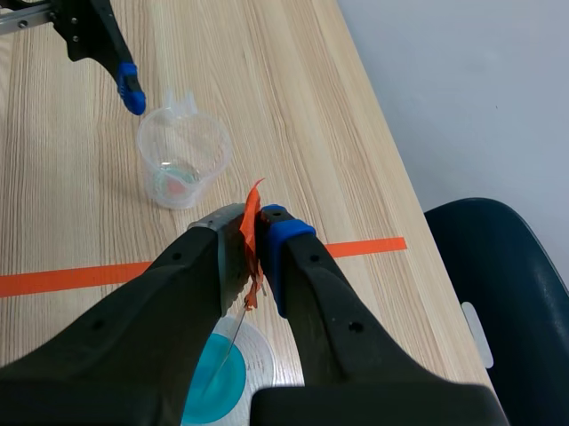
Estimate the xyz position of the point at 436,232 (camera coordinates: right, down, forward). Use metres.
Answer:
(0.263, 0.039, 0.622)

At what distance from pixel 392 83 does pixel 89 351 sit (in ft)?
3.23

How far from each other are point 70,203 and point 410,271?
454 millimetres

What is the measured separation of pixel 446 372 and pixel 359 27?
0.77 metres

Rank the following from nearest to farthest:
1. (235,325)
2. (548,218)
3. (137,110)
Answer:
(137,110) < (235,325) < (548,218)

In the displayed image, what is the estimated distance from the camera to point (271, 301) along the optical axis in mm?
415

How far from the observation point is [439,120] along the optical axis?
944 millimetres

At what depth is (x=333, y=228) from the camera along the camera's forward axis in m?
0.50

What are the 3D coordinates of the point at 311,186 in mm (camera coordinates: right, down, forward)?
(32, -36, 513)

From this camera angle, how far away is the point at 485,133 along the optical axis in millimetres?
916

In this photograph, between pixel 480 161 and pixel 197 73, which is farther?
pixel 480 161

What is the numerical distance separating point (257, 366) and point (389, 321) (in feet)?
0.64

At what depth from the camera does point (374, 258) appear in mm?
504

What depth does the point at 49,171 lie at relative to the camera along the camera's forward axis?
376mm

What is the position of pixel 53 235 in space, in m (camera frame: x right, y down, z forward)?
(-0.241, 0.025, 0.351)

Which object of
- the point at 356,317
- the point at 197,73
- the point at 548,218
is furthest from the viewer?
the point at 548,218

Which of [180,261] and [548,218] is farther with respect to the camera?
[548,218]

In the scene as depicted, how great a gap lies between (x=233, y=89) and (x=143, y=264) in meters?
0.30

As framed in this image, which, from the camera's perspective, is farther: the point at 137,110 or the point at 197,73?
the point at 197,73

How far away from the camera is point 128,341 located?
6.1cm

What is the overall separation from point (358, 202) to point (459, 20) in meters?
0.53

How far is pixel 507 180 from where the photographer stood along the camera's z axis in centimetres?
98.7

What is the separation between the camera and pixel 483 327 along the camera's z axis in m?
0.57
